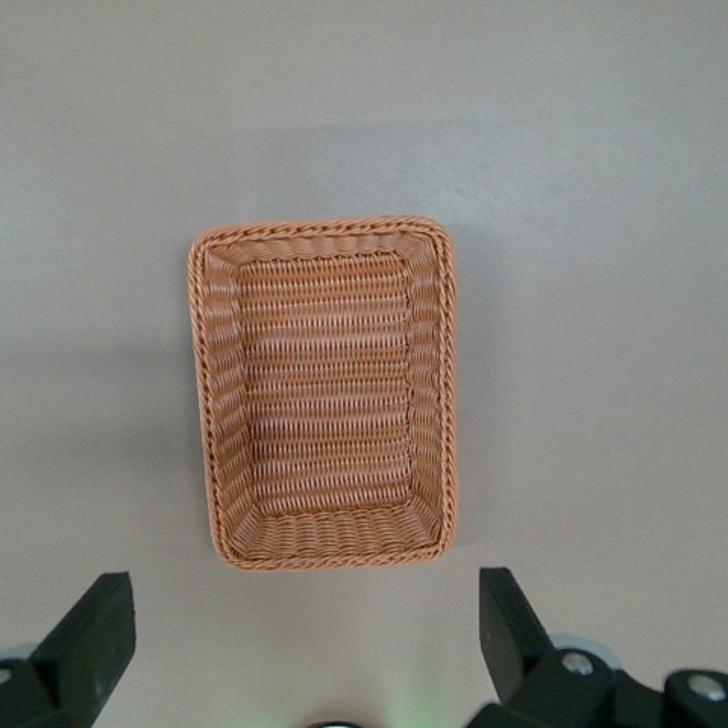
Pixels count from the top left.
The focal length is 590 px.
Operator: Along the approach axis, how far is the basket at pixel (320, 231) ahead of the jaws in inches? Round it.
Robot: 16
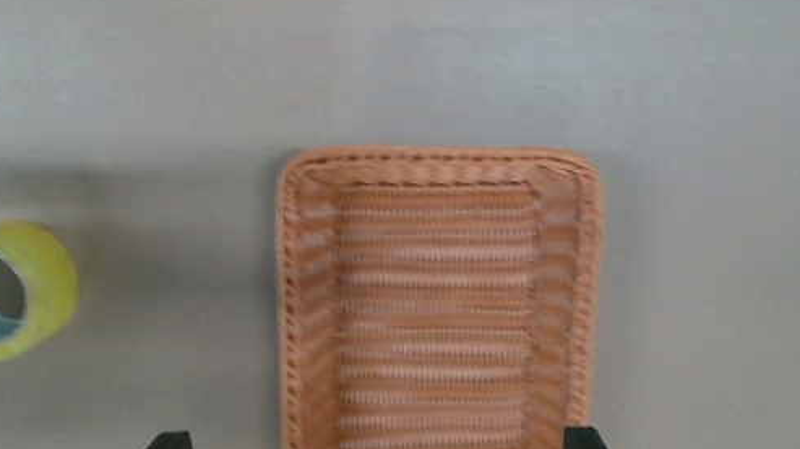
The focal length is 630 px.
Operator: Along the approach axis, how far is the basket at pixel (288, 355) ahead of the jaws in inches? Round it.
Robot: 13
